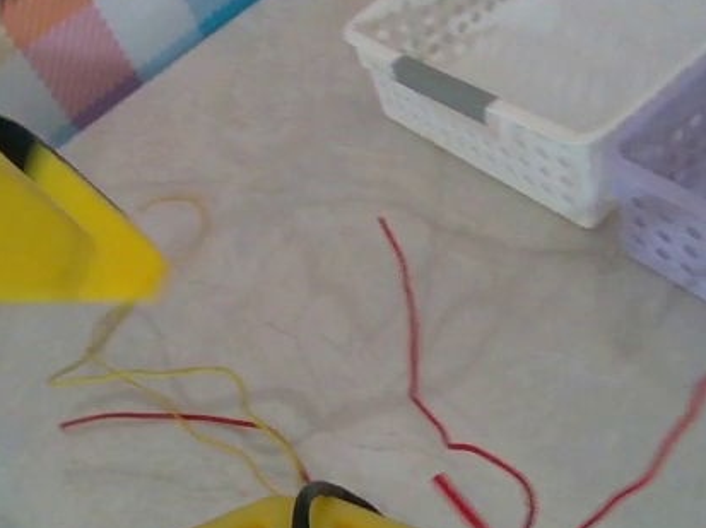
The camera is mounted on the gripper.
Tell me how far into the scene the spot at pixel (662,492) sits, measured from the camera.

314 mm.

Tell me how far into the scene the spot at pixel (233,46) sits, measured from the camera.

658 mm.

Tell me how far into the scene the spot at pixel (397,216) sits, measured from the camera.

461 mm.

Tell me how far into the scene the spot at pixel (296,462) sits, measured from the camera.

368 mm.

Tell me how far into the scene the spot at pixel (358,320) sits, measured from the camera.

416 mm.

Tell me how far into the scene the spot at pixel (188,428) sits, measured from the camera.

400 mm.

